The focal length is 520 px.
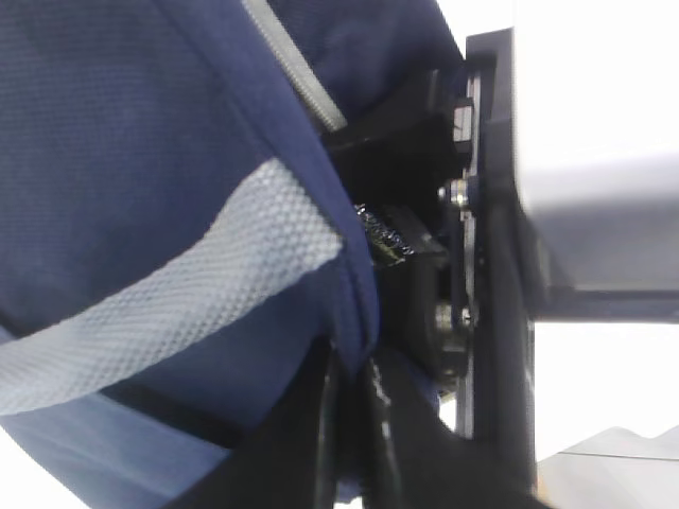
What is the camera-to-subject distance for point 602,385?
0.373 meters

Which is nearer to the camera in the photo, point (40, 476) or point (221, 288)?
point (221, 288)

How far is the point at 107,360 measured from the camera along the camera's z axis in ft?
0.342

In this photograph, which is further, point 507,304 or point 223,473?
point 507,304

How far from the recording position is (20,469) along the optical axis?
200 mm

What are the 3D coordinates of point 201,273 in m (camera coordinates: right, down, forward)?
(-0.026, 0.006, 0.098)

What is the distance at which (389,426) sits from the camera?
0.080 meters

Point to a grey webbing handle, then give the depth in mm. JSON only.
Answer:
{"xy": [181, 308], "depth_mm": 98}

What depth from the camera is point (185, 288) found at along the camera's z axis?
0.099 meters

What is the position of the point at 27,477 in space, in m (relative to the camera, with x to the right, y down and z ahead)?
(-0.120, 0.091, 0.200)

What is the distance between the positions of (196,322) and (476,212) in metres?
0.063

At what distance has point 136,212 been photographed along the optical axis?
0.118m

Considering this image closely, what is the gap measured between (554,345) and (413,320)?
287 mm

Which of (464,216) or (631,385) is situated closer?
(464,216)

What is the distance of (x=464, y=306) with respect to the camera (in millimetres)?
109

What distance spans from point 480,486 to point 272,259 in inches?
1.90

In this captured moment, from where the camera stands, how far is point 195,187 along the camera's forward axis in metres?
0.110

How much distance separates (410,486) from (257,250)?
0.151ft
